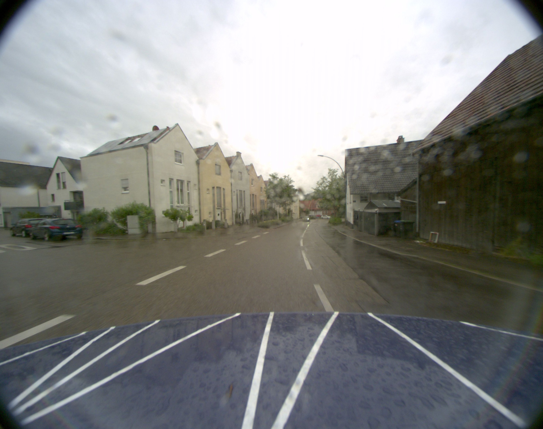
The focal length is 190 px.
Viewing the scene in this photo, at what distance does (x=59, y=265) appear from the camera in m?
7.06

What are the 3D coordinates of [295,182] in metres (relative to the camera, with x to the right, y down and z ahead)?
(4.53, -6.82, 38.30)

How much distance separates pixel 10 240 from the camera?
1355cm

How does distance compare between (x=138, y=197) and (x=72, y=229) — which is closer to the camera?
(x=72, y=229)

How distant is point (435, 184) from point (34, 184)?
48.7 meters

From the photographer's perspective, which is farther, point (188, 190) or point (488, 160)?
point (188, 190)

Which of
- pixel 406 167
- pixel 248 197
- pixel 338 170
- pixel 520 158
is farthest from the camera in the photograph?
pixel 338 170

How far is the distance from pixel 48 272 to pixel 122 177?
13595mm

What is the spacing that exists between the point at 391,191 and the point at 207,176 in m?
18.6

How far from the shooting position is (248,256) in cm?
789

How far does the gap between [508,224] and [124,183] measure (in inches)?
946

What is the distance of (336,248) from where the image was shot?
9.72 meters

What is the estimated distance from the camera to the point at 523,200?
5.98 metres

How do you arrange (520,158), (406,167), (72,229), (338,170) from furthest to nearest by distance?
(338,170) > (406,167) > (72,229) > (520,158)

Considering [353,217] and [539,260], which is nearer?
[539,260]

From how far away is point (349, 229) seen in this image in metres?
21.4

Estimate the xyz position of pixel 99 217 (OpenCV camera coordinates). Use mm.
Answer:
(-14835, 72, 16353)

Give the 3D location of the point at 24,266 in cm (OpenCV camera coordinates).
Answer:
(-914, 183, 703)

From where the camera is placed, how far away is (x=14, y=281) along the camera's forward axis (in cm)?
535

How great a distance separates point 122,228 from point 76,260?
8.28m

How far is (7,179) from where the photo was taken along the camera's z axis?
89.2ft

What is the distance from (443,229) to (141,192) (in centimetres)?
2090

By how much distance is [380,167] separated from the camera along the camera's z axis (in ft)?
66.2
